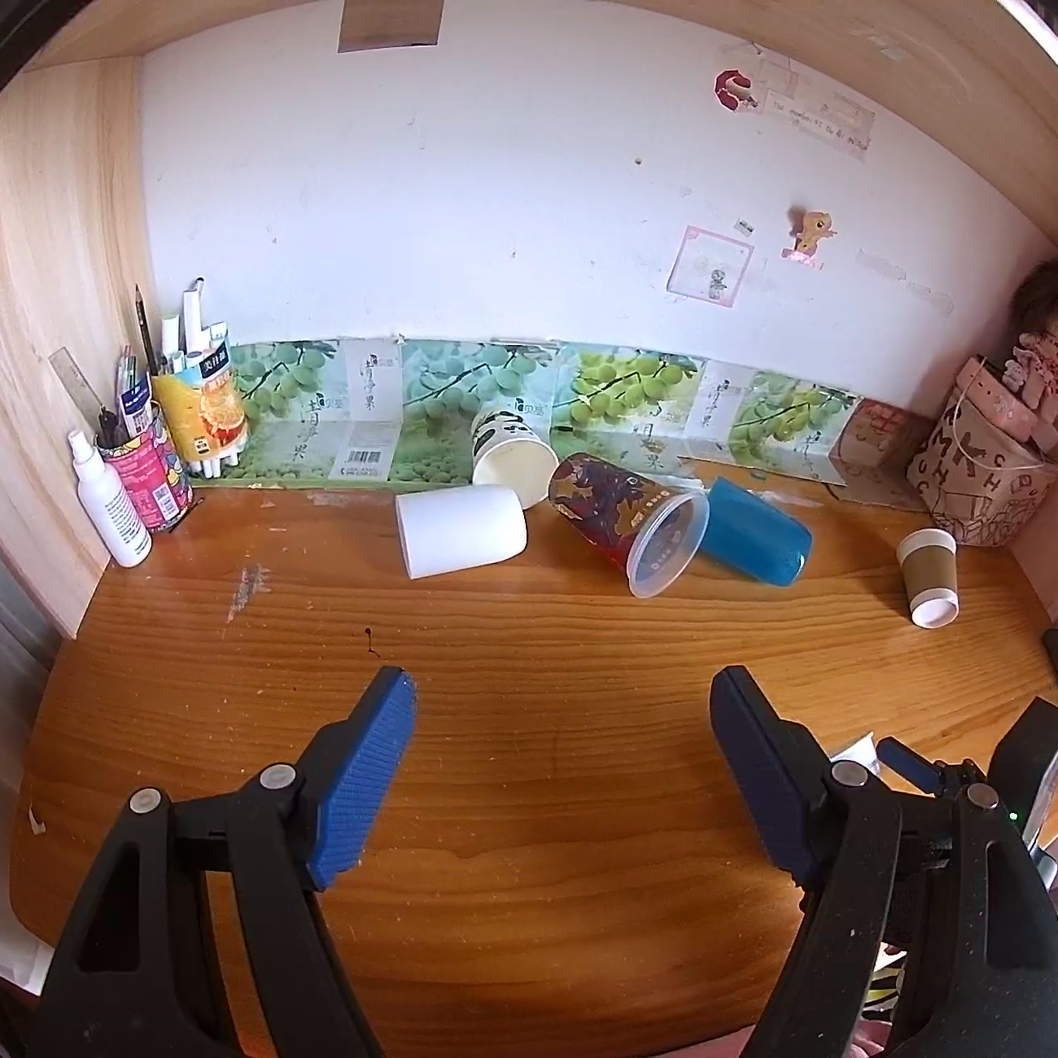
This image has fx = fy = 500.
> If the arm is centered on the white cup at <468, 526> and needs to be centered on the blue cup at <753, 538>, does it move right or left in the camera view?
Right.
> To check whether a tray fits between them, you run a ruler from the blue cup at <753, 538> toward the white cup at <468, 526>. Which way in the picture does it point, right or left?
Left.
